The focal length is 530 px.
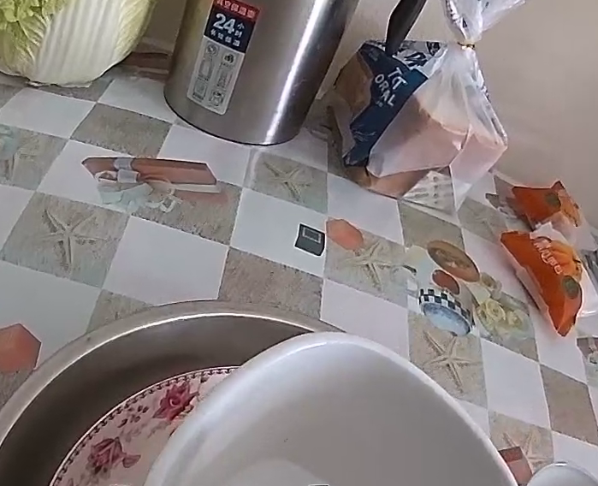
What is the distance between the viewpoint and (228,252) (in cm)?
33.8

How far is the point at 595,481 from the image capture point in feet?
0.866

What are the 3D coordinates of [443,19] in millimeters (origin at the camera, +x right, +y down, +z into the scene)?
(116, -179, 376)

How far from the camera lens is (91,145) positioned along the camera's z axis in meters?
0.365

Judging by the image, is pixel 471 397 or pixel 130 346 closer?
pixel 130 346

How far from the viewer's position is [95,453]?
6.66 inches

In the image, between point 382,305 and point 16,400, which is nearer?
point 16,400

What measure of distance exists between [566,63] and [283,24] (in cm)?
33.2

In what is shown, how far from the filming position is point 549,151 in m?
0.577

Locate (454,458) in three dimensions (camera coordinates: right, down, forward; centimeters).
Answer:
(5.0, 6.3, 14.8)

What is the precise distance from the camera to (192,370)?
20.8 centimetres

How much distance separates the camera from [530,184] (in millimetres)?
609

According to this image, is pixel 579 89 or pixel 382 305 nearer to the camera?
pixel 382 305

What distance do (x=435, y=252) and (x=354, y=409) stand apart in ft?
0.969

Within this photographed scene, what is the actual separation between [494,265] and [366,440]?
13.56 inches

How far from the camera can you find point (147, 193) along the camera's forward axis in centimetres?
34.8

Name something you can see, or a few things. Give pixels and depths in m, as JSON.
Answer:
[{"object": "plate", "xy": [91, 473], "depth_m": 0.167}, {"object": "bread bag", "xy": [425, 114], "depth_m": 0.383}]

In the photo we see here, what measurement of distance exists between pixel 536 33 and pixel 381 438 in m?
0.494
